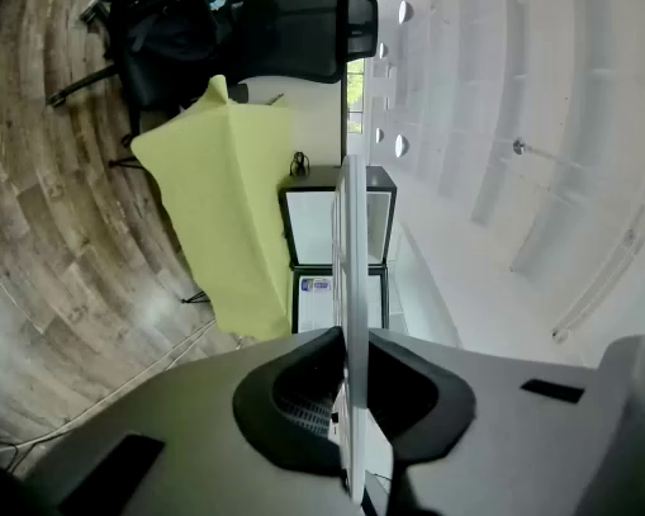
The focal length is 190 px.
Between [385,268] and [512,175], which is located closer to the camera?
[385,268]

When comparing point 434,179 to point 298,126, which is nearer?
point 298,126

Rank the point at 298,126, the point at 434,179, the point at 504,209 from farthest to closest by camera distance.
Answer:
the point at 434,179
the point at 504,209
the point at 298,126

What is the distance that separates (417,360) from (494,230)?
380.4 centimetres

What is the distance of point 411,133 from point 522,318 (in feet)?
12.514

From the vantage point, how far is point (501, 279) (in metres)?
2.067

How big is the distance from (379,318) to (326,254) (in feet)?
1.345

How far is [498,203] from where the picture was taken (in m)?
2.313

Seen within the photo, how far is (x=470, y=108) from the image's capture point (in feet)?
6.573

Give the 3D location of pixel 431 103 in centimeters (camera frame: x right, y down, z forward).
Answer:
(196.4, -287.8, 250.1)

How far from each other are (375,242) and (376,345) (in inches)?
37.32

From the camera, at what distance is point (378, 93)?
294.0 cm

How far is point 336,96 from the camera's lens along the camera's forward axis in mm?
762

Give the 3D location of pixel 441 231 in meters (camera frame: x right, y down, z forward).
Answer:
(2.191, -0.459, 3.076)

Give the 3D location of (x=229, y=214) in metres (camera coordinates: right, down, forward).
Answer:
(-0.294, -0.130, 0.574)

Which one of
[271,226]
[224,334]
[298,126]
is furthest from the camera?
[224,334]

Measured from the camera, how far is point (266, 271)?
28.80 inches

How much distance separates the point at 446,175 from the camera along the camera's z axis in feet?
9.916

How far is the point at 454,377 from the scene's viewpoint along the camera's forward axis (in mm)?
55

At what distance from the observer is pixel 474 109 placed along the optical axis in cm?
195.7

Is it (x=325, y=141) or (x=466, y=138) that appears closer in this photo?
(x=325, y=141)

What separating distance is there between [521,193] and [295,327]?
3.354m

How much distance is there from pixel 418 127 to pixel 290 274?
4016 mm
